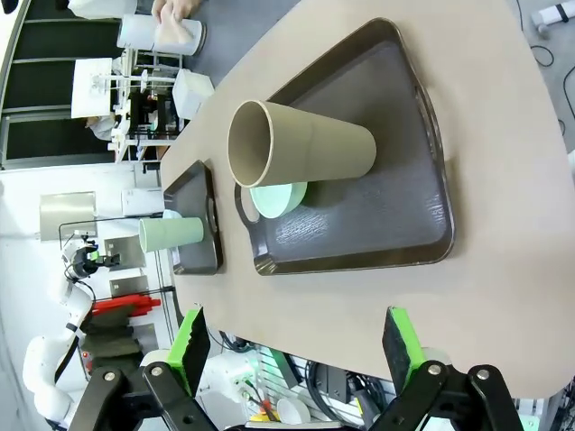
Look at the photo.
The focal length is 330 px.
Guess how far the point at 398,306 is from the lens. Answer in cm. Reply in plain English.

Looking through the camera, the point at 398,306 is about 37.3 cm away.

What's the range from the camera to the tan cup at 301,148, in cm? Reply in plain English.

From the lens, the tan cup at 301,148 is about 29.6 cm away.

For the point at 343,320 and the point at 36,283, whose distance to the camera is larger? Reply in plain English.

Measured from the camera, the farther of the point at 343,320 and the point at 36,283 is the point at 36,283.

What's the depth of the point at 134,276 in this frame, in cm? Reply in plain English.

Relative to the camera, the point at 134,276 sits at a depth of 402.0 cm.

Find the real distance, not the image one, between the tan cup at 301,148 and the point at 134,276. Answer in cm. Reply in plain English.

The distance from the tan cup at 301,148 to the point at 134,276 is 435.1 cm.

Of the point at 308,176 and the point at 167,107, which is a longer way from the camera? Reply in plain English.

Looking at the point at 308,176 and the point at 167,107, the one further back is the point at 167,107.

